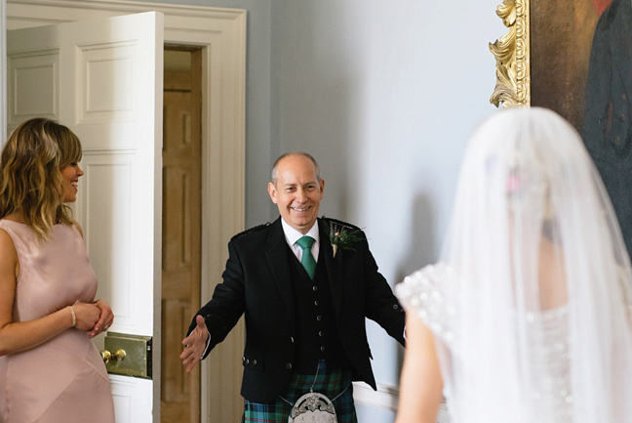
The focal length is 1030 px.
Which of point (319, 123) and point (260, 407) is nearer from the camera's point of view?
point (260, 407)

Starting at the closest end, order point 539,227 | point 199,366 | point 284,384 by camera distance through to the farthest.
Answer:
point 539,227 → point 284,384 → point 199,366

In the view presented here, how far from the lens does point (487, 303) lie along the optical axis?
5.77 feet

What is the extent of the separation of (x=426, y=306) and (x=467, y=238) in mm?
144

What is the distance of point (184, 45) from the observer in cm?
498

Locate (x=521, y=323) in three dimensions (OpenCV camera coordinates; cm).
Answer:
(35, 19, 175)

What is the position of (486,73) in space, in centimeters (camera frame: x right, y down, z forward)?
(59, -48, 359)

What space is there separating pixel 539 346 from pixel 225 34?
11.6ft

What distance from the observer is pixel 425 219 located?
3906 mm

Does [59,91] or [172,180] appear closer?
[59,91]

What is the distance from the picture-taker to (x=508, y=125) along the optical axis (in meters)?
1.76

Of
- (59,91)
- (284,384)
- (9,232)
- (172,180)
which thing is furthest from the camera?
(172,180)

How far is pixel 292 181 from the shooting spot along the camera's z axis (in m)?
3.73

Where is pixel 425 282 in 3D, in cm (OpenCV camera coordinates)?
(20, 13, 184)

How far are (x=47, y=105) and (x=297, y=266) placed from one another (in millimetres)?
1383

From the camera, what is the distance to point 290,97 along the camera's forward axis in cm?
495

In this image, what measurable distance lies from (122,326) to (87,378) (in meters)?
0.94

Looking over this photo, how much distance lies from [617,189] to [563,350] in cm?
128

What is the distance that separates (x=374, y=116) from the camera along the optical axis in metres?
4.27

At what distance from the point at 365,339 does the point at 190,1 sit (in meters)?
2.07

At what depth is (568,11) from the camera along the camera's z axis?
10.3 ft

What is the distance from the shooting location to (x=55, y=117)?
4305mm
